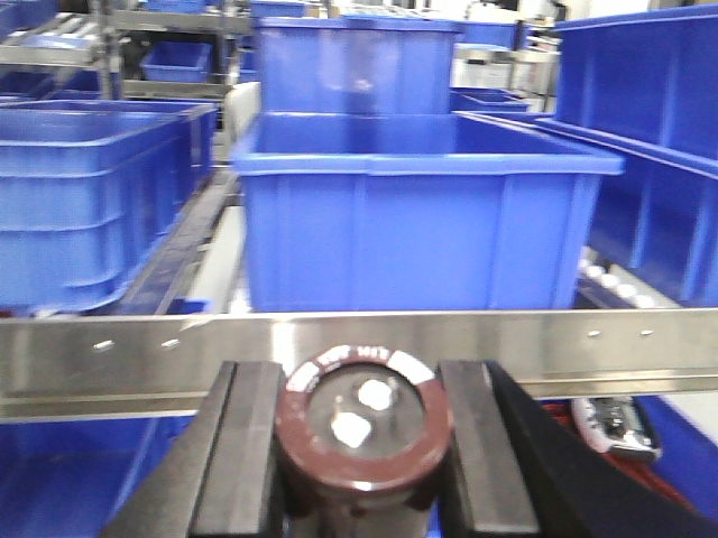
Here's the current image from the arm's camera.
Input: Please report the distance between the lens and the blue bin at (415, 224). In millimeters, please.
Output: 521 millimeters
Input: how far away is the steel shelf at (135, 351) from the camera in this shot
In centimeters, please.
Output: 51.6 centimeters
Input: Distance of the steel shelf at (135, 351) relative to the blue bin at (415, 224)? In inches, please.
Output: 11.2 inches
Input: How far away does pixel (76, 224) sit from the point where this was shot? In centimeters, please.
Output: 51.8 centimeters
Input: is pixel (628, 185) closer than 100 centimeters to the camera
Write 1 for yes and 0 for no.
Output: 1
